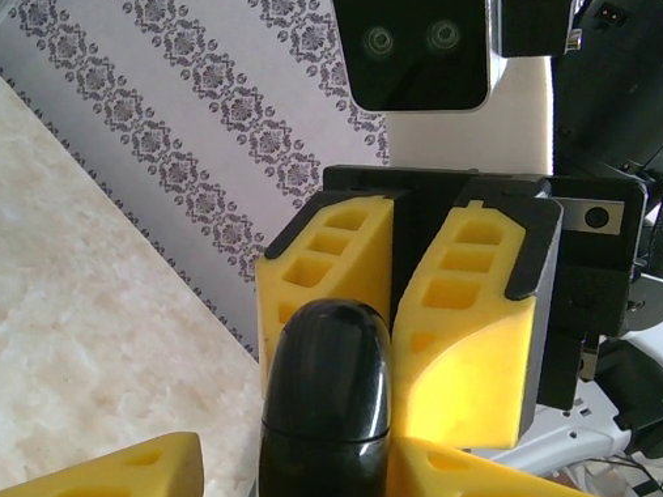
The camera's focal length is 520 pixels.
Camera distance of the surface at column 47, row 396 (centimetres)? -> 39.7 centimetres
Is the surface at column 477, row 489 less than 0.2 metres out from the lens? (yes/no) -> Yes
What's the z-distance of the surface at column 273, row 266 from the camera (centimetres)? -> 13.0 centimetres
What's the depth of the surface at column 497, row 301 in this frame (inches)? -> 4.1 inches
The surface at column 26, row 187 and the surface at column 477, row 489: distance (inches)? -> 24.1 inches
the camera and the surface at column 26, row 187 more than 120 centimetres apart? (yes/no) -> No
